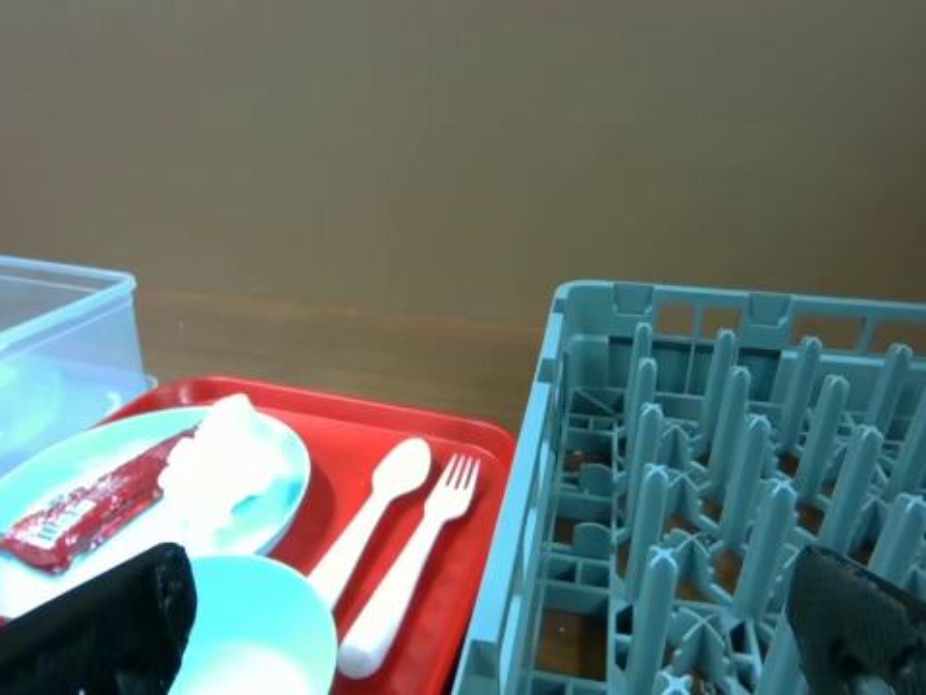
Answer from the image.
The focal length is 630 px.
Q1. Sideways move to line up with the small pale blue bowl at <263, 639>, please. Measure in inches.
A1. Left 4.0 in.

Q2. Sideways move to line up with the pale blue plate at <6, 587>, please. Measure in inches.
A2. Left 9.9 in.

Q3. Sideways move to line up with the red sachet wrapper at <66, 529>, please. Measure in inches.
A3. Left 9.4 in.

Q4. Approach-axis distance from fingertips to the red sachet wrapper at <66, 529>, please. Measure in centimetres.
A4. 19.8 cm.

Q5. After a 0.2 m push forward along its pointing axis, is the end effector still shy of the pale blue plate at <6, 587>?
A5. Nope.

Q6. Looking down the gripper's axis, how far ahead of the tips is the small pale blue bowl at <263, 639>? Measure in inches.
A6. 4.9 in.

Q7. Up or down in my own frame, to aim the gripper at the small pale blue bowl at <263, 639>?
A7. Down.

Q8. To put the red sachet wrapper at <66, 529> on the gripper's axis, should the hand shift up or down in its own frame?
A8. Down.

